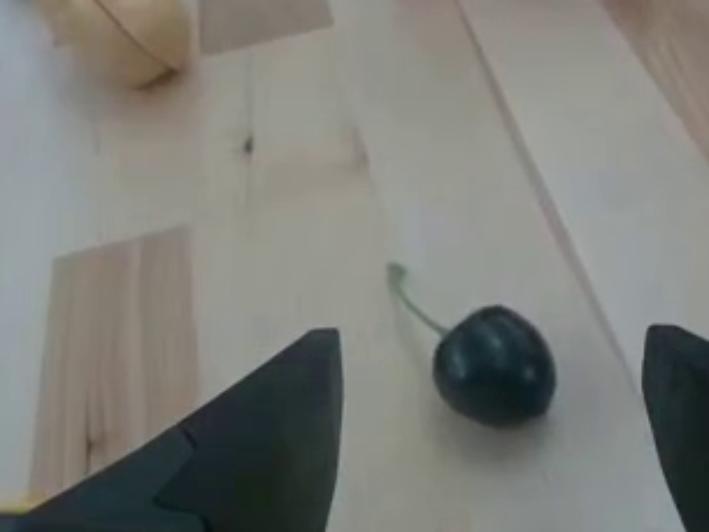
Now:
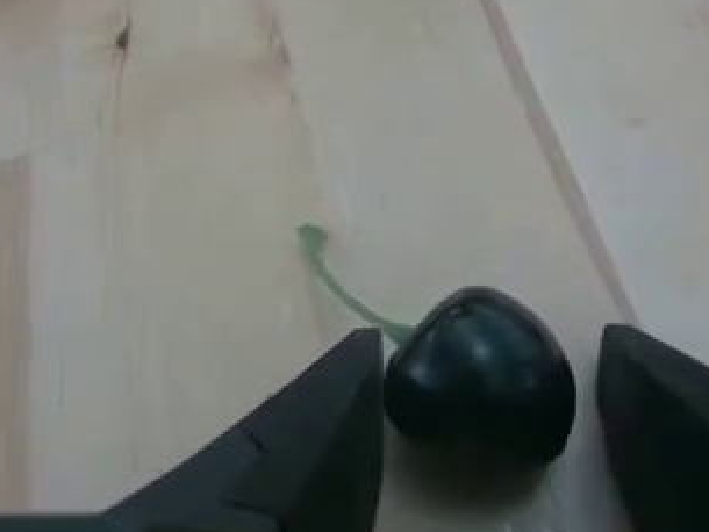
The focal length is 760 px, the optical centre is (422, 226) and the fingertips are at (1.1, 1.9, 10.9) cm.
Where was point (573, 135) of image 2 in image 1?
[567, 209]
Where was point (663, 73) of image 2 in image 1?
[632, 167]
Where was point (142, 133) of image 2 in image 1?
[266, 211]
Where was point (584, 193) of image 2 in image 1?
[574, 246]
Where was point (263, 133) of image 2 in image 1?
[353, 209]
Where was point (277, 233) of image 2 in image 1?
[365, 275]
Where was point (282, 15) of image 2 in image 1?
[361, 128]
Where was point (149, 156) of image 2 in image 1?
[273, 226]
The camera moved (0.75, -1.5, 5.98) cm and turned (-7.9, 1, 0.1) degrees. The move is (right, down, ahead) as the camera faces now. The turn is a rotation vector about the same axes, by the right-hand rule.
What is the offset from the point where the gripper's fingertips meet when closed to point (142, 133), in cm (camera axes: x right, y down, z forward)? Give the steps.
In image 1: (266, 211)
Lens distortion: small
Without the rotation = (266, 211) rotated by (7.9, -1, -0.1) degrees = (250, 105)
Shift in x = 250 - 142 = 108 px
Pixels from centre = 250 - 422 = -172 px
Depth = (focal length * move right - pixels from centre * move ahead) / shift = (760 * 0.75 - (-172) * 5.98) / 108 = (570 - (-1028.56)) / 108 = 1598.56 / 108 = 14.8 cm
Right of the camera = (x - centre x) * depth / focal length = (142 - 422) * 14.8 / 760 = -5.5 cm
Down from the camera = (y - centre y) * depth / focal length = (133 - 226) * 14.8 / 760 = -1.8 cm
Offset = (right, down, depth) - fingertips = (-5.5, -1.8, 14.8) - (1.1, 1.9, 10.9) = (-6.6, -3.7, 3.9) cm
Would the fingertips close on that exact spot? no
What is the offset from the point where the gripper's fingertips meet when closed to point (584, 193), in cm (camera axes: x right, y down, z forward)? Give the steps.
In image 1: (574, 246)
Lens distortion: small
Without the rotation = (574, 246) rotated by (7.9, -1, -0.1) degrees = (561, 141)
Shift in y = 141 - 193 = -52 px
Pixels from centre = 141 - 226 = -85 px
Depth = (focal length * move down - pixels from centre * move ahead) / shift = (760 * (-1.5) - (-85) * 5.98) / (-52) = (-1140 - (-508.3)) / (-52) = -631.7 / (-52) = 12.1 cm
Right of the camera = (x - centre x) * depth / focal length = (584 - 422) * 12.1 / 760 = 2.6 cm
Down from the camera = (y - centre y) * depth / focal length = (193 - 226) * 12.1 / 760 = -0.5 cm
Offset = (right, down, depth) - fingertips = (2.6, -0.5, 12.1) - (1.1, 1.9, 10.9) = (1.5, -2.4, 1.2) cm
Would the fingertips close on that exact spot? no
